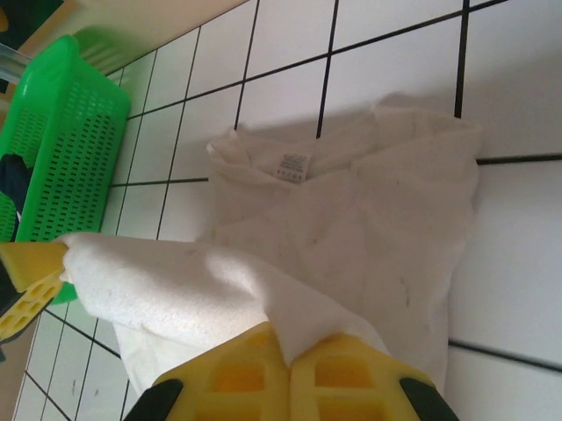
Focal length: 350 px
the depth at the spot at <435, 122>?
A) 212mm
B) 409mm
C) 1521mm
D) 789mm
A) 212mm
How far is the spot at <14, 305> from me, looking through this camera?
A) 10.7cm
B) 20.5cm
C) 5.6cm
B) 20.5cm
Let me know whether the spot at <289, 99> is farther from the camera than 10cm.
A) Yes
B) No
A) Yes
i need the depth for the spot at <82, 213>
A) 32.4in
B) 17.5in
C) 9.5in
B) 17.5in
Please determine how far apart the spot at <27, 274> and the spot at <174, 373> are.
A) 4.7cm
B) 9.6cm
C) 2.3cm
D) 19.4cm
D) 19.4cm
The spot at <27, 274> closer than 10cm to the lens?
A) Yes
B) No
B) No
